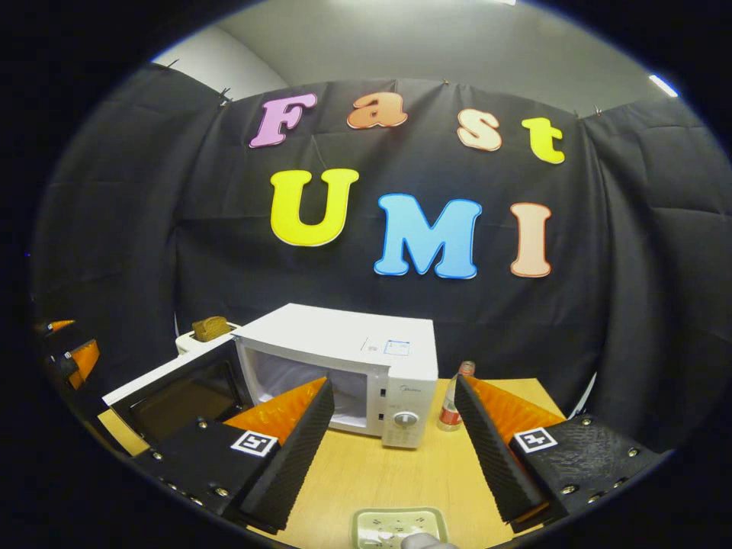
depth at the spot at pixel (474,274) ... 746 mm
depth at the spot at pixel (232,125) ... 765 mm
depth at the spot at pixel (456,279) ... 759 mm
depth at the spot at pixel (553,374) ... 673 mm
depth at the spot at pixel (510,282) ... 719 mm
